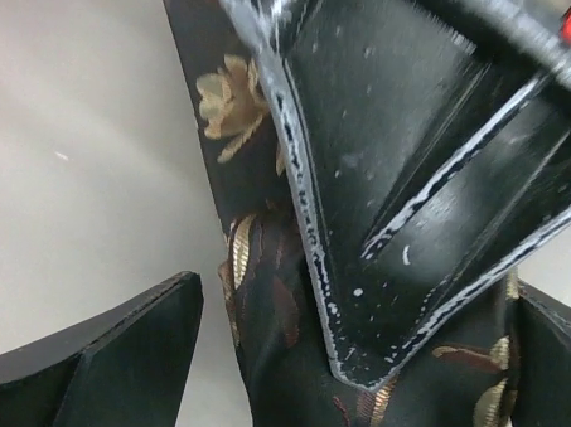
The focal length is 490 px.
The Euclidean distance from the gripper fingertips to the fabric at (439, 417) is 0.049 metres.
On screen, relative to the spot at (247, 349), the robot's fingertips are higher.
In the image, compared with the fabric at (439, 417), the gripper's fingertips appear higher.
